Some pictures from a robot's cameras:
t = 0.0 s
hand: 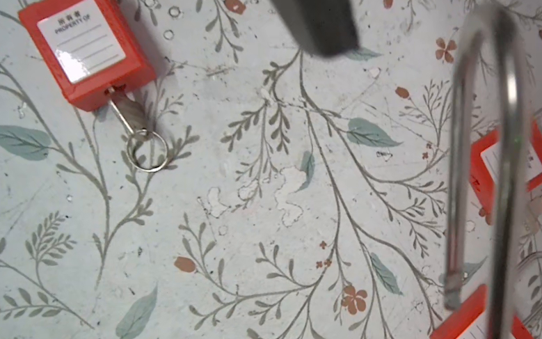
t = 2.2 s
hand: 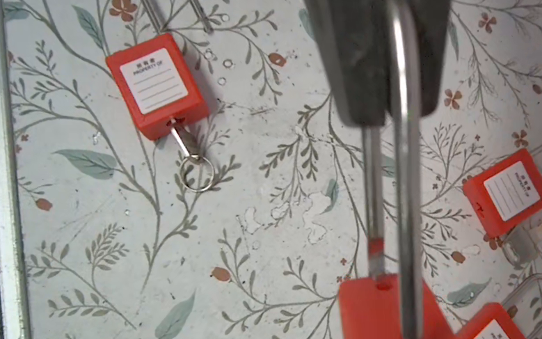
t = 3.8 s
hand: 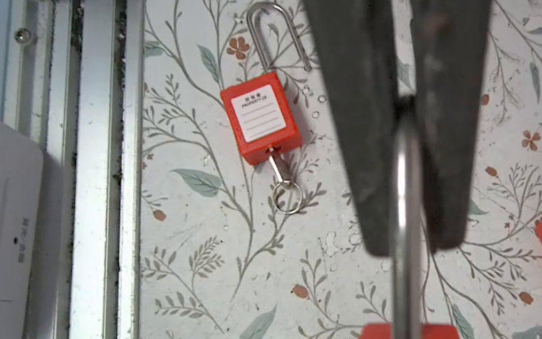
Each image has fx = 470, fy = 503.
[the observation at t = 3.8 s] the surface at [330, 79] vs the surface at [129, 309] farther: surface at [129, 309]
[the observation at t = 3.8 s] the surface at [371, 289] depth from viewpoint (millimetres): 294
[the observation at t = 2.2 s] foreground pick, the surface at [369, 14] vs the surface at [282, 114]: surface at [369, 14]
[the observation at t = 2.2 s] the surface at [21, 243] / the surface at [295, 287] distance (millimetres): 153
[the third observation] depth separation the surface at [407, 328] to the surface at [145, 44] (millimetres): 318
